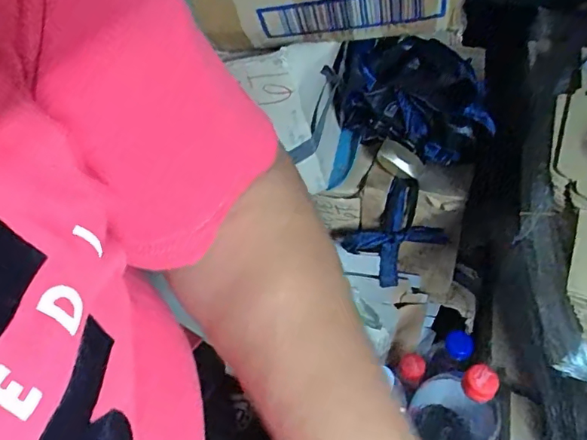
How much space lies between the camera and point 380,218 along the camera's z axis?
0.551 metres

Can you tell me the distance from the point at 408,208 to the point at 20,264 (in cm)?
43.7

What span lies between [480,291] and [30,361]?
58.9 centimetres

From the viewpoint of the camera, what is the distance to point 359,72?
0.524m

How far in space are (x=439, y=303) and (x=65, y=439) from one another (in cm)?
52.6

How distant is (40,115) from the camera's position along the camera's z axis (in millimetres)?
137

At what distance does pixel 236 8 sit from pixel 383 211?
25.2 cm

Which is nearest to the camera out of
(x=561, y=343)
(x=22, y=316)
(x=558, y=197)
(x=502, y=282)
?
(x=22, y=316)

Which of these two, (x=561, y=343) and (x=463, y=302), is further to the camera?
(x=463, y=302)

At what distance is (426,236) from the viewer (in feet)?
1.735

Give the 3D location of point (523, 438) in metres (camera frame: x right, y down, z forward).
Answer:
(0.243, 0.231, 0.521)

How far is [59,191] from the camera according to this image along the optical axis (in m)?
0.149

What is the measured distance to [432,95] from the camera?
50.0 cm

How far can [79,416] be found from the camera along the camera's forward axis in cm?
14.0

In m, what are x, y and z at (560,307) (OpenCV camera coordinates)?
(0.191, 0.063, 0.353)

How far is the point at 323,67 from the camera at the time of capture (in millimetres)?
474

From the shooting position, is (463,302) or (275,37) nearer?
(275,37)

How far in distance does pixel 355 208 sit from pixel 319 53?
6.59 inches

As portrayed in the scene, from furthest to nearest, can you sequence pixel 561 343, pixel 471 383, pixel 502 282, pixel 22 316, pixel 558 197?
1. pixel 502 282
2. pixel 471 383
3. pixel 558 197
4. pixel 561 343
5. pixel 22 316

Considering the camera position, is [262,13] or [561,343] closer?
[561,343]

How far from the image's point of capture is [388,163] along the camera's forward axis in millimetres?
535

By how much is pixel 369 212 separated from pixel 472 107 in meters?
0.151

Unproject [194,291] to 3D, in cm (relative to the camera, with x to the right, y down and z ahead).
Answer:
(-5.2, 3.8, 26.5)
